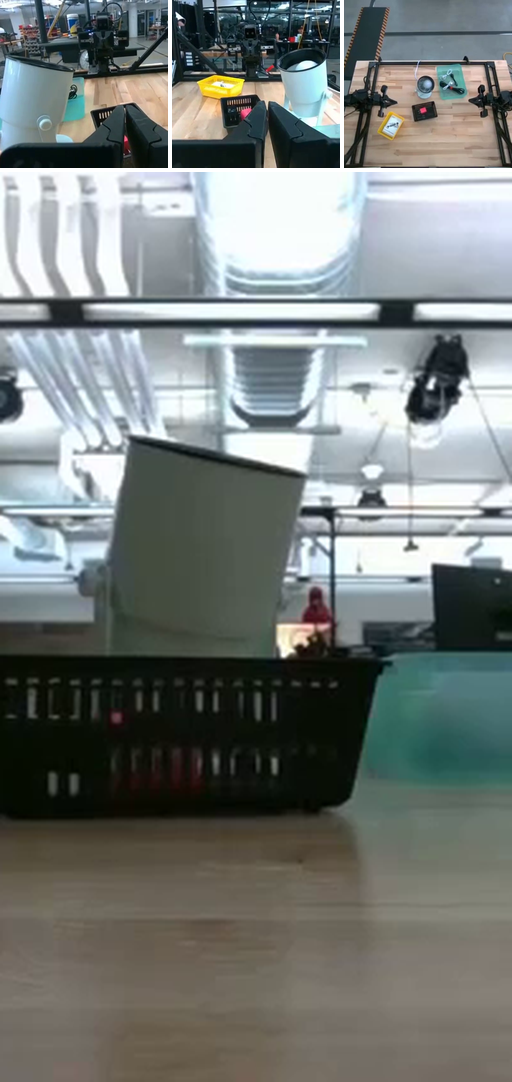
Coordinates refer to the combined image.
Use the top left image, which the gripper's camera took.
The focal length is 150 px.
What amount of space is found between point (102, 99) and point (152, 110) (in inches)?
7.08

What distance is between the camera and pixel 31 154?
0.04m

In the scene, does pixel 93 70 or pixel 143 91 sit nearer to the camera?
pixel 143 91

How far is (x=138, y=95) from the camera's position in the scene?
52.4 cm

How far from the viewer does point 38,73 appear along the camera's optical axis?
8.79 inches

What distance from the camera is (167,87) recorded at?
1.783 feet

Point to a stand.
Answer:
[35, 110]

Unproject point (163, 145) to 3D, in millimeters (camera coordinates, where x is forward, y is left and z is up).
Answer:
(50, -28, -22)

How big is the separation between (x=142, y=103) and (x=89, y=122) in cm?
18.6

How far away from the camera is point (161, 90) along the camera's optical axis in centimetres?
53.4

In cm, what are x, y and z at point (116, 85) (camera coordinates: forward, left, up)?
(63.6, -14.0, -0.5)

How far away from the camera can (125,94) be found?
0.54 m

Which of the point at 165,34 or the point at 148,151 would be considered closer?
the point at 148,151

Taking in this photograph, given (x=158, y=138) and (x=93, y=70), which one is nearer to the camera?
(x=158, y=138)

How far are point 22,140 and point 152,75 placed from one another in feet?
2.06

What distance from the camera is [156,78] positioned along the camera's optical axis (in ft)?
2.12

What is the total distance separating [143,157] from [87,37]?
21.78 inches

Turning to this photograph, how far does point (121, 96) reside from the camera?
0.54 meters
